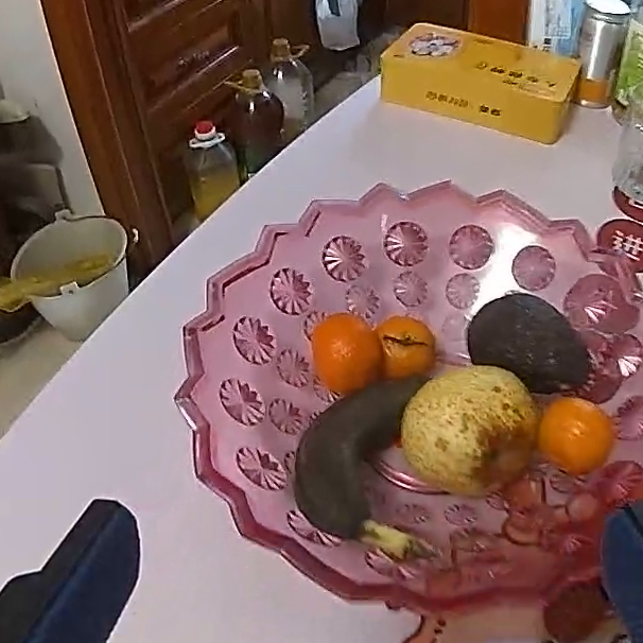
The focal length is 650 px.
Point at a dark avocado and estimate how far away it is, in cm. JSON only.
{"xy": [522, 336], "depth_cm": 34.9}
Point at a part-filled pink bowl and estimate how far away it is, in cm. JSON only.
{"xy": [428, 255], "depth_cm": 42.7}
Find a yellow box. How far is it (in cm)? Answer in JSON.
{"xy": [492, 83], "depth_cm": 56.0}
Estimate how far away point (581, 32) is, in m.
0.578
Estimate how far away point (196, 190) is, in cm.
152.7
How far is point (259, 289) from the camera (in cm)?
38.5
